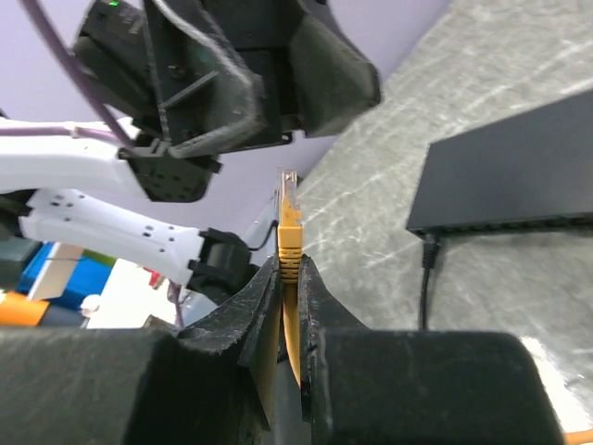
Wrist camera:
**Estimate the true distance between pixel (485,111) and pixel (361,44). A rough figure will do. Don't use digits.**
thirty-one centimetres

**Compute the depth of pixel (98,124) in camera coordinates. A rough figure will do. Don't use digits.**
thirty-three centimetres

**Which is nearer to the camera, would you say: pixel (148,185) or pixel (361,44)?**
pixel (148,185)

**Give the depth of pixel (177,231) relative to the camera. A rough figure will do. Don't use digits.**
forty-six centimetres

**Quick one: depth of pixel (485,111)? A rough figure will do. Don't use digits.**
thirty-seven centimetres

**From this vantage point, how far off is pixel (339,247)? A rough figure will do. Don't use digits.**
forty-nine centimetres

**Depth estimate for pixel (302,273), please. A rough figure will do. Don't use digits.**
twelve centimetres

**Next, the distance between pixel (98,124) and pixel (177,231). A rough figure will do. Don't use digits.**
seventeen centimetres

